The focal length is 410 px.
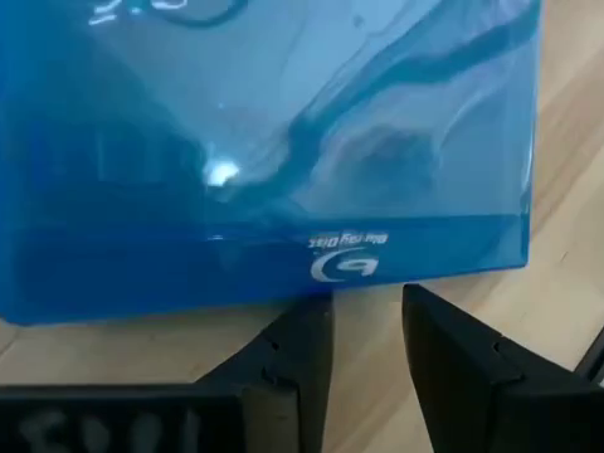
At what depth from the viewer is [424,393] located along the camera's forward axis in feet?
0.280

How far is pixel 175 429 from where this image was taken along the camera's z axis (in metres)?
0.036

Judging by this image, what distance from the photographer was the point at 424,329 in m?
0.084

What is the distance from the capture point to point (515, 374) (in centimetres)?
5.9

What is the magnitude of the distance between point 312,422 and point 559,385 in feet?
0.131

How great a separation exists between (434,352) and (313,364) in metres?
0.026

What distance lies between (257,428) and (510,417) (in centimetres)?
3.7

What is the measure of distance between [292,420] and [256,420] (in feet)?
0.057

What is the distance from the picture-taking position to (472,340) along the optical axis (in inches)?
2.78

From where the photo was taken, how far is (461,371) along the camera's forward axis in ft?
0.222

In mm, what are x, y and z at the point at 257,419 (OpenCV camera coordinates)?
(-4, 17, 36)

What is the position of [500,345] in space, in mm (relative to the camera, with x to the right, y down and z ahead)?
(35, 21, 68)

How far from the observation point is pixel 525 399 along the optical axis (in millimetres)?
50

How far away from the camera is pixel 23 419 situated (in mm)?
37

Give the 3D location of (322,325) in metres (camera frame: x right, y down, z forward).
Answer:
(0.004, 0.020, 0.082)

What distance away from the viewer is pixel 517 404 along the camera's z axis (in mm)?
51
